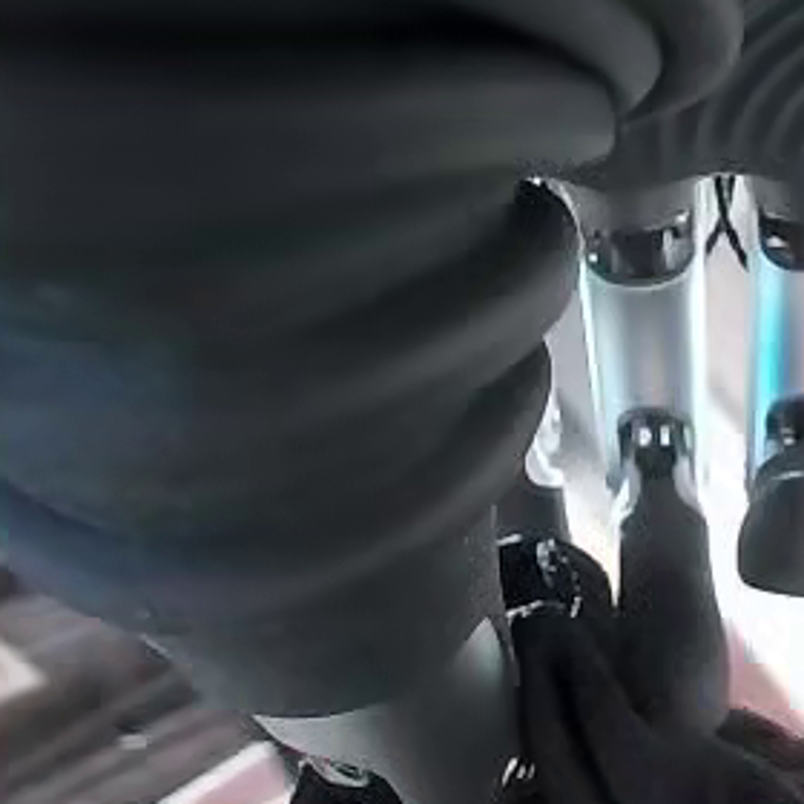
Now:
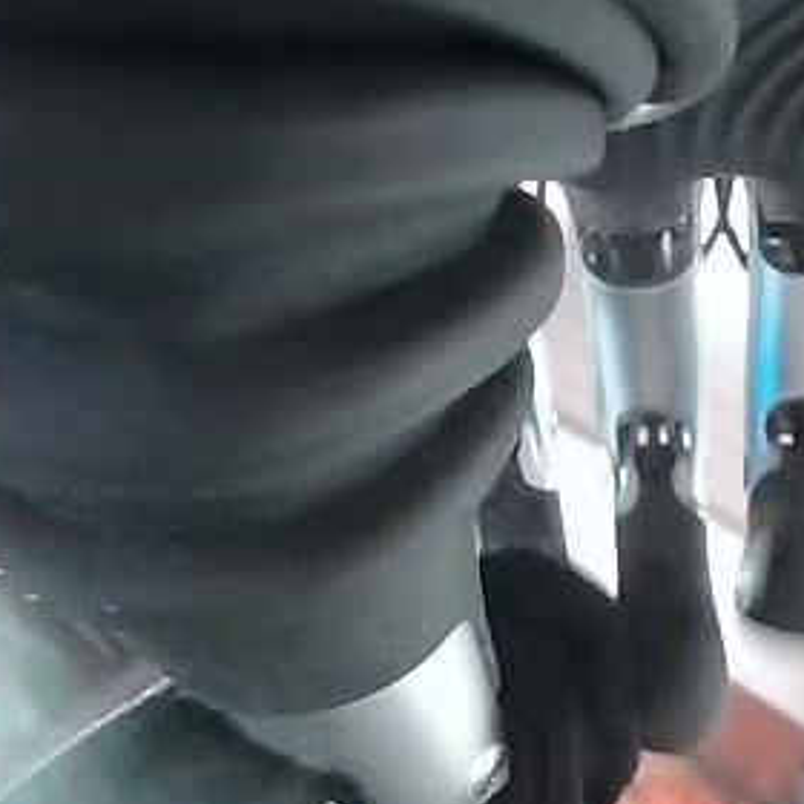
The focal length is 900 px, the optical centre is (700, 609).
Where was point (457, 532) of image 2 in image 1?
on the gripper
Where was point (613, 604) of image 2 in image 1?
on the gripper
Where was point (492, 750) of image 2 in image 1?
on the gripper
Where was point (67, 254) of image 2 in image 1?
on the gripper
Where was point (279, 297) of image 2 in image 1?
on the gripper
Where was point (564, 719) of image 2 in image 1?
on the gripper
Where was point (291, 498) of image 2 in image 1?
on the gripper
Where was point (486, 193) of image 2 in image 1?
on the gripper
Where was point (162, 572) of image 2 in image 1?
on the gripper
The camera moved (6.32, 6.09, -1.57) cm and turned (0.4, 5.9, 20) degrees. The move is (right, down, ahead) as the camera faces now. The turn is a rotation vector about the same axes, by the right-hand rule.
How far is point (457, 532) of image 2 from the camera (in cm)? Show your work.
Same point in image 1: it moves with the camera, so can't triangulate
Estimated depth ~ 6.9 cm
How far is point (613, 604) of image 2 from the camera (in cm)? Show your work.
Same point in image 1: it moves with the camera, so can't triangulate
Estimated depth ~ 12.6 cm
